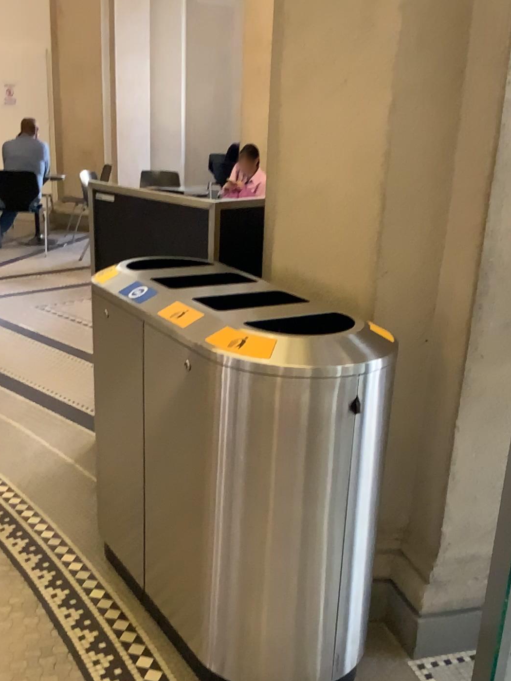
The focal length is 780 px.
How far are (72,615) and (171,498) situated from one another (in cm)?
60

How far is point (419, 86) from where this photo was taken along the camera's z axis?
2.06m

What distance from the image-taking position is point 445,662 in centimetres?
222

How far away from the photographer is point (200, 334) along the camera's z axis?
1.88m

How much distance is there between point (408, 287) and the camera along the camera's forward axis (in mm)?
2211

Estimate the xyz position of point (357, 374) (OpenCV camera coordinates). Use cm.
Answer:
(23, 8, 177)

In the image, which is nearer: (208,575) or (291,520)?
(291,520)

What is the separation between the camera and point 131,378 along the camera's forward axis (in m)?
2.21

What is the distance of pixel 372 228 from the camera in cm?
219

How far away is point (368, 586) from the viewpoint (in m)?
2.37

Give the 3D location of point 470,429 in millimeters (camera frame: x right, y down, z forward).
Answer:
(606, 251, 2177)

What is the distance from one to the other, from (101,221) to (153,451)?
146cm

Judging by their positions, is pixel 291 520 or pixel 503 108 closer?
pixel 291 520

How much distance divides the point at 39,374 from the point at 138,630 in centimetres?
248

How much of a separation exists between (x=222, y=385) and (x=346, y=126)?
91cm

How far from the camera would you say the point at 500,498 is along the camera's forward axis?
2.07 metres

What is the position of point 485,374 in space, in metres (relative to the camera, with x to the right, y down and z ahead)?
(0.63, 0.09, 2.14)

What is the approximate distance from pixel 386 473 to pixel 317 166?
96 cm

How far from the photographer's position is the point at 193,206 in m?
2.94

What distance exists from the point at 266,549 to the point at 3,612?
103cm
